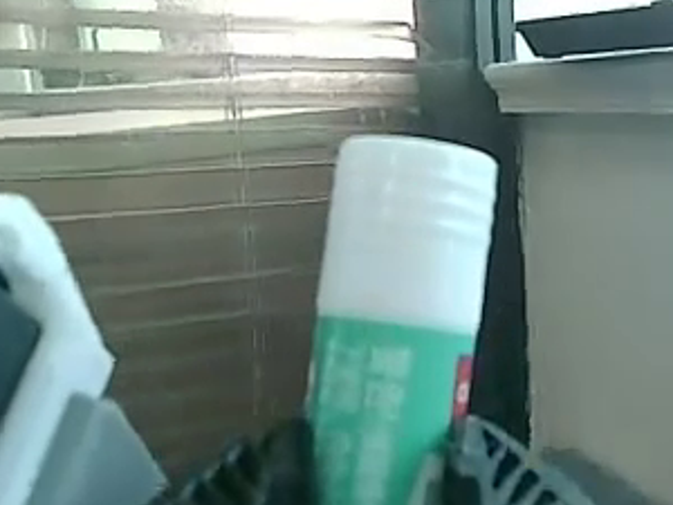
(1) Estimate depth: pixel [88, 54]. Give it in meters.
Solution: approx. 0.600 meters
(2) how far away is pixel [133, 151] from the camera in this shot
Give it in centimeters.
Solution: approx. 61.6 centimeters
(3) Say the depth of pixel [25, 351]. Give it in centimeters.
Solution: approx. 11.2 centimeters
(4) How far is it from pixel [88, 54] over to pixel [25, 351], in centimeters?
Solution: approx. 51.5 centimeters
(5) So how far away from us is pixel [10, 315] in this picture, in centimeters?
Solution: approx. 11.0 centimeters
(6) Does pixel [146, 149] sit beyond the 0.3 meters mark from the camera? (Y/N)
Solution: Y
